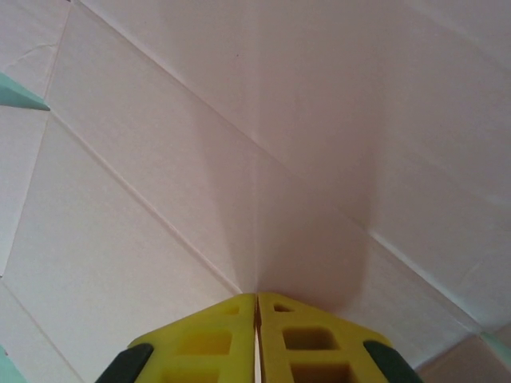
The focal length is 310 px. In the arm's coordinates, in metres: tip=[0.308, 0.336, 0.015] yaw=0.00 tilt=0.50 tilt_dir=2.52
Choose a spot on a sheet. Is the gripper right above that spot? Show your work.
Sheet: at (200, 159)
Going straight down, the gripper lands at: (261, 305)
Offset right in the picture ≈ -0.019 m
Offset up in the picture ≈ 0.044 m
Picture right, in the arm's axes = (cos(yaw), sin(yaw)) = (cos(0.00), sin(0.00)) = (1.000, 0.000)
Picture up, in the arm's axes = (-sin(yaw), cos(yaw)) = (0.000, 1.000)
Move = offset right * picture right + offset up * picture up = -0.019 * (1.000, 0.000) + 0.044 * (0.000, 1.000) = (-0.019, 0.044) m
Target = tip + move = (0.308, 0.336) + (-0.019, 0.044) = (0.289, 0.380) m
Length of the move = sqrt((-0.019)^2 + 0.044^2) = 0.048 m
Lined up (within 0.02 m)? 0.048 >= 0.02, so no
